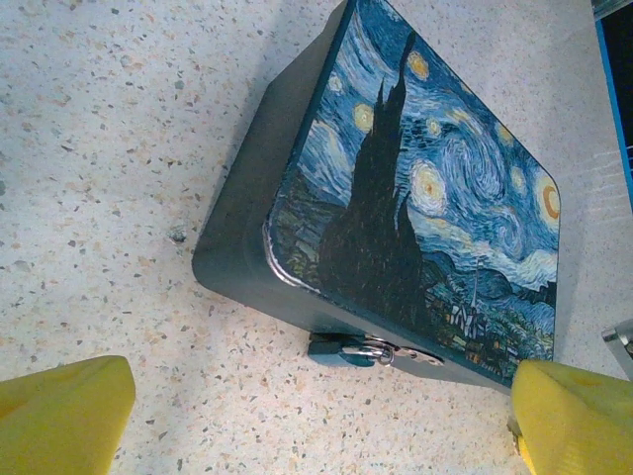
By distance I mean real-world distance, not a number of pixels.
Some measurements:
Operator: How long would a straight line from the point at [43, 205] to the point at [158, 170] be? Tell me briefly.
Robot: Roughly 0.046 metres.
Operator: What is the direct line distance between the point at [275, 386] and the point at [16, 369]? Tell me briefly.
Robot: The distance is about 0.103 metres.
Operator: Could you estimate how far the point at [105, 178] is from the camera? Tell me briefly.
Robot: Looks like 0.156 metres.
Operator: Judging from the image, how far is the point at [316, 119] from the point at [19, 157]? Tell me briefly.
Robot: It's about 0.110 metres.
